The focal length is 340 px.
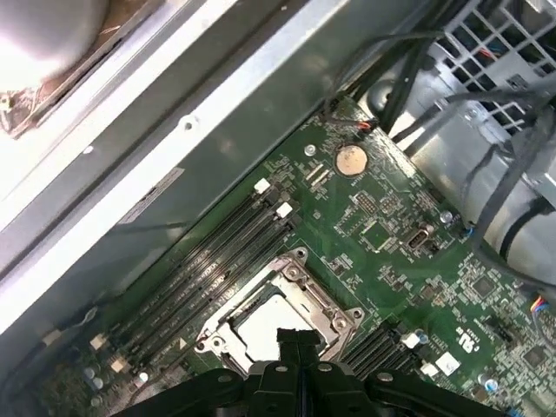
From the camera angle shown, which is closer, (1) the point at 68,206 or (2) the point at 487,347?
(1) the point at 68,206

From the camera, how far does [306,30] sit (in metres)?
0.085

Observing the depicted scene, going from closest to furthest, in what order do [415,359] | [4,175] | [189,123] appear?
[189,123] → [415,359] → [4,175]

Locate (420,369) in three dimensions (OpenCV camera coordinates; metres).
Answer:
(0.096, 0.106, 0.229)

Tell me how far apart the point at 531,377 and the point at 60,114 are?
392 millimetres

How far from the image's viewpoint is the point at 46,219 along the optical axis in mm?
86

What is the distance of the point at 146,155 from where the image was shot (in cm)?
8.6

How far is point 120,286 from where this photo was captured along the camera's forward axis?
8.77 inches

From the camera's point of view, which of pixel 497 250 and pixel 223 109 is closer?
pixel 223 109

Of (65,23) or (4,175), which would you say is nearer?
(65,23)

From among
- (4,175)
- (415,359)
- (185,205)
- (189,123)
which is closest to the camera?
(189,123)

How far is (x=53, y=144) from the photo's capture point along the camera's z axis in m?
0.265

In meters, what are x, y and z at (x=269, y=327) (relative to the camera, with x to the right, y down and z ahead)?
(-0.005, 0.077, 0.229)

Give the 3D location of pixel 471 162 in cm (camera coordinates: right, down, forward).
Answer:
(13.8, -3.6, 24.4)

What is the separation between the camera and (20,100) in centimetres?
25.6

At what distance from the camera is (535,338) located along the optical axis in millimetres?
231

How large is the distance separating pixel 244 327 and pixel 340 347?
6.7cm

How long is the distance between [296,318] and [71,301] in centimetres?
13.2

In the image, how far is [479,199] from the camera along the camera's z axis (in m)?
0.242

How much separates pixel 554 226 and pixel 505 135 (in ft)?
0.241

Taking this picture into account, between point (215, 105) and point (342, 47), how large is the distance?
0.103 meters

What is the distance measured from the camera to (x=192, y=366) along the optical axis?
0.787 ft

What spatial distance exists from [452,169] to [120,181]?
0.229 metres
